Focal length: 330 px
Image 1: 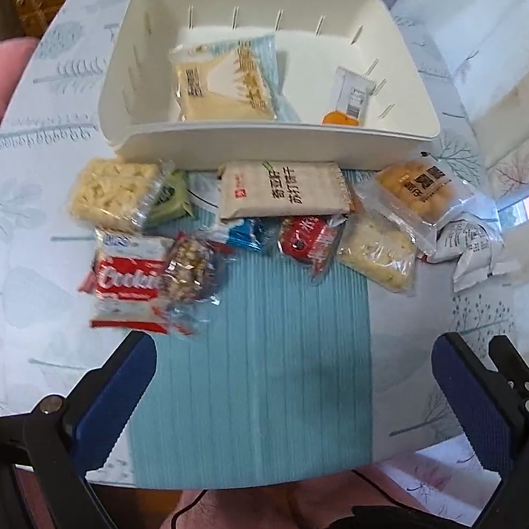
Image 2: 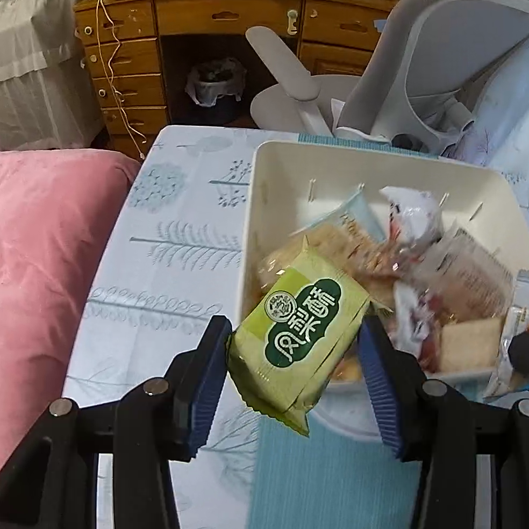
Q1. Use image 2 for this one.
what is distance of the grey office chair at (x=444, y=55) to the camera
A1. 45 cm.

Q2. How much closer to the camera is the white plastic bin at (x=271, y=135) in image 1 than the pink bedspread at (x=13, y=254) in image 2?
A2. 19 cm.

